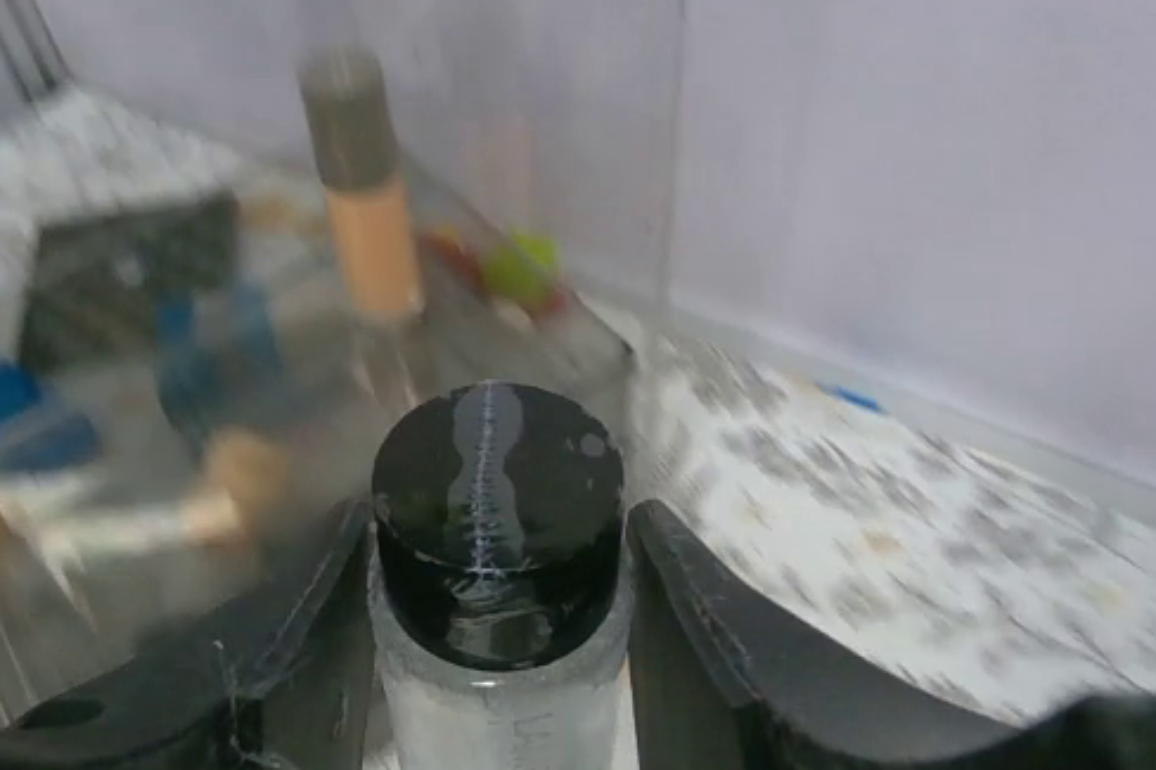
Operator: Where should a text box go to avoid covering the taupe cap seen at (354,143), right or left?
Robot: Right.
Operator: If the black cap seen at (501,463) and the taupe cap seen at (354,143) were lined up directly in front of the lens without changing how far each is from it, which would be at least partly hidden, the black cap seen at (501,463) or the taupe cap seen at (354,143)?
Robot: The taupe cap.
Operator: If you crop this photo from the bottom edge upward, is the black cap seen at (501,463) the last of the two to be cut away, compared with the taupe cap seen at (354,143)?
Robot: No.
